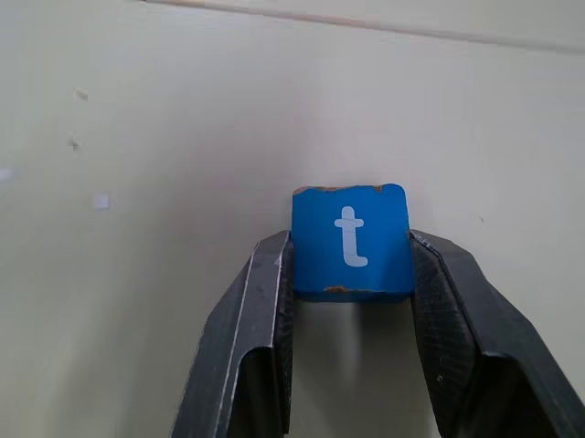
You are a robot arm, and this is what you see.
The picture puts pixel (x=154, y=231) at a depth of 11 cm.
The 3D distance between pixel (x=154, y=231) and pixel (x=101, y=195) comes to 2 cm.
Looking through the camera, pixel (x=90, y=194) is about 11 cm away.
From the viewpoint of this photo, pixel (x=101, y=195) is 11 cm away.
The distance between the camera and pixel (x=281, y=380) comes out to 7 cm.
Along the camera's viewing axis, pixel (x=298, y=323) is 9 cm out.
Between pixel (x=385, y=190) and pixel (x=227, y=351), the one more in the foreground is pixel (x=227, y=351).
